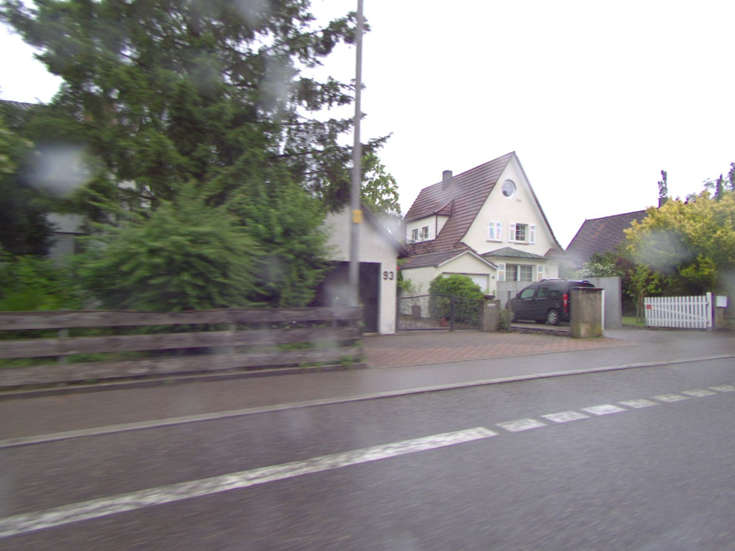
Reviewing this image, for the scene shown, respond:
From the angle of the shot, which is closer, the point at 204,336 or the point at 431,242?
the point at 204,336

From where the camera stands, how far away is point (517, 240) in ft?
106

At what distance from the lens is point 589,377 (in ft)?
22.6

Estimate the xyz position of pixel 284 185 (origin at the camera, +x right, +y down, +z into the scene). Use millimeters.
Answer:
(-1510, -1576, 8287)

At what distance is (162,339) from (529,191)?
30667 millimetres

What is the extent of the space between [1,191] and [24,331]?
150 inches

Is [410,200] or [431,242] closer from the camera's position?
[431,242]

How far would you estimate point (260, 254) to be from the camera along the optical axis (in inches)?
321

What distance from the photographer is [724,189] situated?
15857 mm

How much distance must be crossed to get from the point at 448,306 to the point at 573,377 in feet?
36.6

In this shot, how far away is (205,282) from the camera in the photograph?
256 inches

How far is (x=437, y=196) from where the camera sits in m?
38.0

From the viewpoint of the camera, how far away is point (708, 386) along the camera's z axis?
22.0ft

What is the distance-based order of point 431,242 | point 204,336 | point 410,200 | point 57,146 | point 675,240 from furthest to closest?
point 410,200
point 431,242
point 675,240
point 57,146
point 204,336

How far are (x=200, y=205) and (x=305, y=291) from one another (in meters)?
2.49

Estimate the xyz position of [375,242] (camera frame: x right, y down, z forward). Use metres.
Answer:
(0.23, -0.95, 13.85)

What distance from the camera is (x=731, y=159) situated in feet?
63.6

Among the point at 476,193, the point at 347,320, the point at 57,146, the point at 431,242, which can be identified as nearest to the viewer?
the point at 347,320

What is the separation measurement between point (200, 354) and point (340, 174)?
5601 mm

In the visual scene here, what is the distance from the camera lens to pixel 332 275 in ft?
44.7

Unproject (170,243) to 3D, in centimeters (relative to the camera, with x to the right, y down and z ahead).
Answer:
(-263, -41, 598)

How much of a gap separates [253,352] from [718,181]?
64.4ft

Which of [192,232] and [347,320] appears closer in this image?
[192,232]
